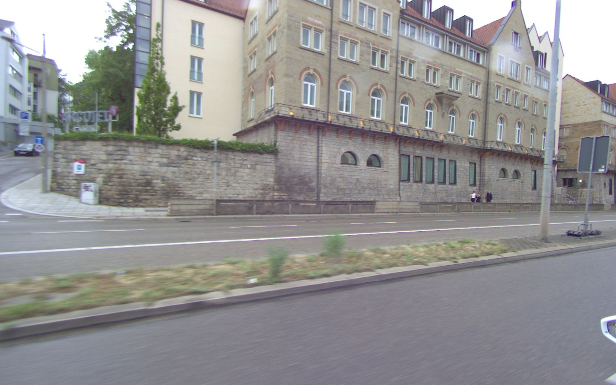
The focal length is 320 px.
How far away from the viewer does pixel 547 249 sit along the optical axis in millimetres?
8659

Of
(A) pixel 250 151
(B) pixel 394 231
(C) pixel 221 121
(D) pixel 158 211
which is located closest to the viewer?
(B) pixel 394 231

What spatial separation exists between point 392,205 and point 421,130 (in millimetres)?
10386

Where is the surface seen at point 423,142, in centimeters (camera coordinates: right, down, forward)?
(1030, -460, 2880)

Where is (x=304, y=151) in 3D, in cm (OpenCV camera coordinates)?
(-38, -302, 2284)

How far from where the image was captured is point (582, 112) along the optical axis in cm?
4983

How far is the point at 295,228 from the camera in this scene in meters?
12.0

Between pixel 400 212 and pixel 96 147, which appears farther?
pixel 400 212

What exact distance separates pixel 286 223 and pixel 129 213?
7263mm

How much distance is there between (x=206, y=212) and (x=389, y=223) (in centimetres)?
885

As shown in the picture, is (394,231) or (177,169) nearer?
(394,231)

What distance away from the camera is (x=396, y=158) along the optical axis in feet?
90.0

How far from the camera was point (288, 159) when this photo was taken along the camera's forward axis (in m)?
22.1

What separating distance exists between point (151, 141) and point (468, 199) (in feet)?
78.7

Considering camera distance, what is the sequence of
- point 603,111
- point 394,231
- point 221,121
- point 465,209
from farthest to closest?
point 603,111
point 221,121
point 465,209
point 394,231

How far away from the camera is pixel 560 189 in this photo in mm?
43935

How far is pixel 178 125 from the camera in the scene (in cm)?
2365

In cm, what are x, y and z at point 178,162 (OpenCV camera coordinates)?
(-787, -183, 1879)

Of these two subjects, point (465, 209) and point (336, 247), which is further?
point (465, 209)

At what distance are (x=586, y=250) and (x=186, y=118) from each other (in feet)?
93.0

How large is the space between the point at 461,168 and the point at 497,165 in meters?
5.25

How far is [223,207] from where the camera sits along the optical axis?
16185mm

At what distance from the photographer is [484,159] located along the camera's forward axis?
33.0 m
